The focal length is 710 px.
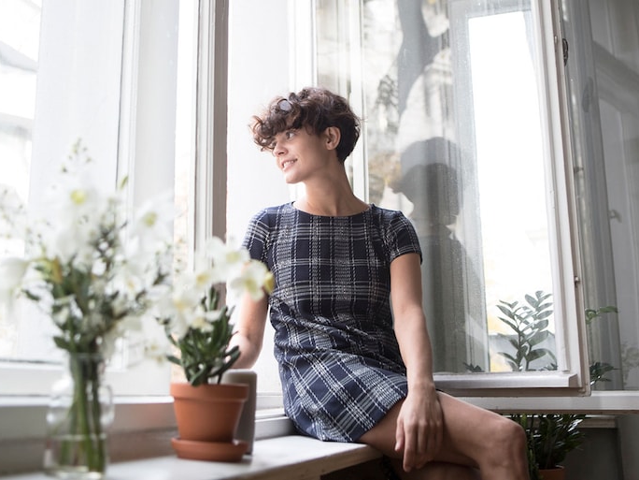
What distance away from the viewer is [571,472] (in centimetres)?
276

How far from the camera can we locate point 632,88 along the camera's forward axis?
250 cm

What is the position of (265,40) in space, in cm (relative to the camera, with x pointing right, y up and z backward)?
(-19, 70, -251)

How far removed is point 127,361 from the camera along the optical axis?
4.88ft

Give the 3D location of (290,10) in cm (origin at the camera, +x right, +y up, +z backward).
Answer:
(-10, 80, -250)

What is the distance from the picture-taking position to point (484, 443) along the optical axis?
4.93 ft

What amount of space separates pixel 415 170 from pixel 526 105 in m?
0.39

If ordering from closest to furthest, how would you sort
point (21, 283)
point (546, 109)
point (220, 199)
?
1. point (21, 283)
2. point (220, 199)
3. point (546, 109)

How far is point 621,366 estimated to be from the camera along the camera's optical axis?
2314 millimetres

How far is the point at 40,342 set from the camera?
1.31 meters

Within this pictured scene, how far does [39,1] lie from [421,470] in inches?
50.8

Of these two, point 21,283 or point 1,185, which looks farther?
point 1,185

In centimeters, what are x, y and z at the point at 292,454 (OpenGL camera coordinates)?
(-5, -41, -136)

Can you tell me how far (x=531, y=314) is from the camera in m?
2.11

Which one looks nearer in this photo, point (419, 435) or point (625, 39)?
point (419, 435)

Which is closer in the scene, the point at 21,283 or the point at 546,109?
the point at 21,283

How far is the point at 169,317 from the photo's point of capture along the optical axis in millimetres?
1011

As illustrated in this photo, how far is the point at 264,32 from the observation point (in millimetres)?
2524

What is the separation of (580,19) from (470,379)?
4.58 feet

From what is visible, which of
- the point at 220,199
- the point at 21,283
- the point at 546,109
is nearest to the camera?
the point at 21,283

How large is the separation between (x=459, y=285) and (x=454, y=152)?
1.38 feet

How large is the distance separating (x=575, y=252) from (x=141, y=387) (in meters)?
1.23

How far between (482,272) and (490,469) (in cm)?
79
